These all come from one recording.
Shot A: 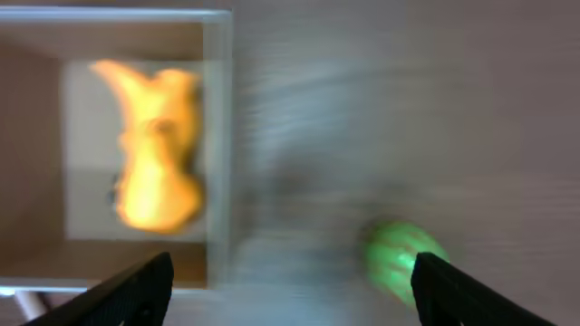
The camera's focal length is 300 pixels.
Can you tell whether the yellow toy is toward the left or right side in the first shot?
Left.
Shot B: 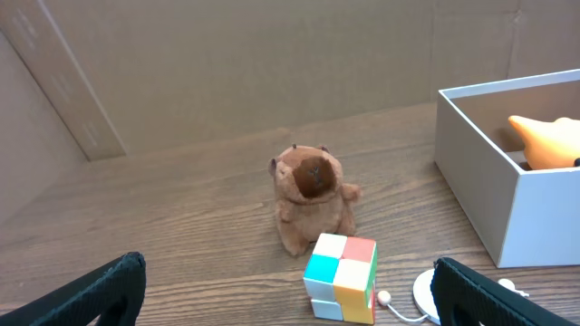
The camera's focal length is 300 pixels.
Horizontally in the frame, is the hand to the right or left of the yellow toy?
Left.
